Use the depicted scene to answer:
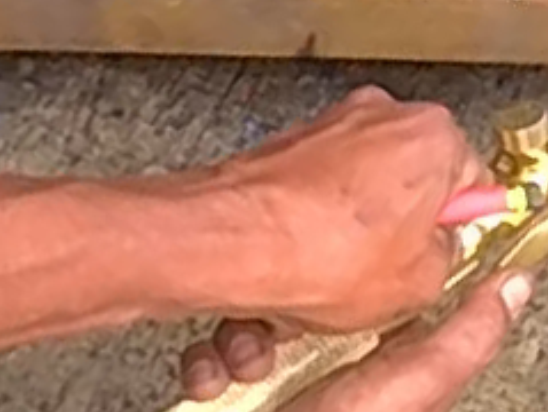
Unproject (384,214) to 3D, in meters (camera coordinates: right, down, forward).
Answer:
(0.034, 0.002, 0.413)

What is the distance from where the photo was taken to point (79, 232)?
0.350 m

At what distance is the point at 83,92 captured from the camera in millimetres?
728

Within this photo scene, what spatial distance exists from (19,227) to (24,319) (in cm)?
2.6

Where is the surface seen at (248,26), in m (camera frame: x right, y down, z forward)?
(-0.012, -0.086, 0.640)

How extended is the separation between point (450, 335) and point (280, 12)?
229 millimetres

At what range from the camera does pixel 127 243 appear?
0.359 m

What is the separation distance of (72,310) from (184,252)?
0.034m

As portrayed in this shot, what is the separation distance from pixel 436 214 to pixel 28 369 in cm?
29.5

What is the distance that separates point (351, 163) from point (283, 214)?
0.034 m

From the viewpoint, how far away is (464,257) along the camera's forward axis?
514 mm

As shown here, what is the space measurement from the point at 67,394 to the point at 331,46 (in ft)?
0.689

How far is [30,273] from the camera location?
0.343m

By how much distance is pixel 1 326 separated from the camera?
34.7 cm

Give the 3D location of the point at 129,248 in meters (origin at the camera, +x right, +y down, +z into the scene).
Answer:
(-0.038, 0.011, 0.359)

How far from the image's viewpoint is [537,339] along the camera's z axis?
632 millimetres

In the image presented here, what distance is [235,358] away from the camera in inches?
18.62

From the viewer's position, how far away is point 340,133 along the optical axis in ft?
1.403
